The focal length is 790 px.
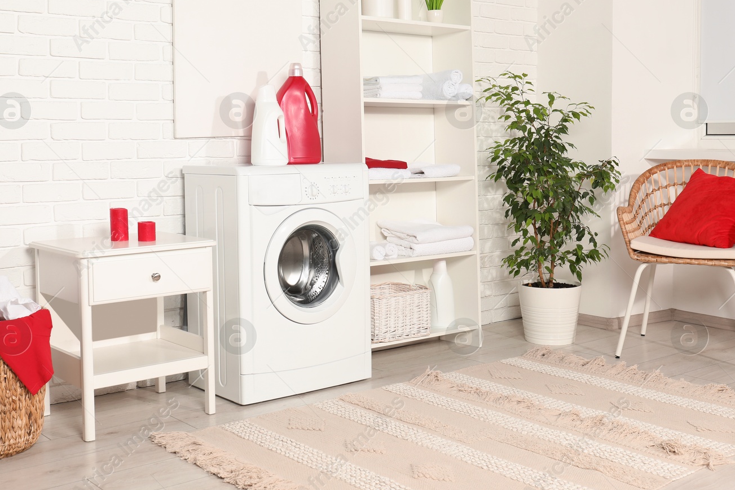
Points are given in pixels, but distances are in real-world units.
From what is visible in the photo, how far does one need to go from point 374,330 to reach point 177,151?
1114 millimetres

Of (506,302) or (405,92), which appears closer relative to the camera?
(405,92)

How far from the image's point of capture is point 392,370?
3280 mm

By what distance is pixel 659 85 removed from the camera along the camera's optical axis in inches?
159

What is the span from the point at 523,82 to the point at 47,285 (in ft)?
8.23

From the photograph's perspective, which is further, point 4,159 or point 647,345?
point 647,345

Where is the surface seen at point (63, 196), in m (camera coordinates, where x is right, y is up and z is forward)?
(-1.10, 0.18, 2.82)

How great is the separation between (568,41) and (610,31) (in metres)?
0.26

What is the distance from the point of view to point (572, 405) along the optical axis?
109 inches

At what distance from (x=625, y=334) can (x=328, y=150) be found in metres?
1.58

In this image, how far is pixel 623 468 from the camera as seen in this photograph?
2182mm

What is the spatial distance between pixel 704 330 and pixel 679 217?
0.89 m

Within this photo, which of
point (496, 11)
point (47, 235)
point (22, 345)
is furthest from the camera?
point (496, 11)

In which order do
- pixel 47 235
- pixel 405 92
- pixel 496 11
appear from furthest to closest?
1. pixel 496 11
2. pixel 405 92
3. pixel 47 235

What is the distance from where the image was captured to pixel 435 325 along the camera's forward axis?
367 centimetres

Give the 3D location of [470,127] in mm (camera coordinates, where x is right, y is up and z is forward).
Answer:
(474, 542, 3616)

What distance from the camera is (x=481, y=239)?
160 inches

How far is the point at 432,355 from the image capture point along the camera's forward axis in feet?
11.5

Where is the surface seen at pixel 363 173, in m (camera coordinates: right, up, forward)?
(-0.02, 0.28, 3.04)

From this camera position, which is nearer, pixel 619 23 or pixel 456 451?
pixel 456 451

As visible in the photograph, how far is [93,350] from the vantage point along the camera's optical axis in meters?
2.87

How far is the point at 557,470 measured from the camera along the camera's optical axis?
7.15ft

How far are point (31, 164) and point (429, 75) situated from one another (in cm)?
170
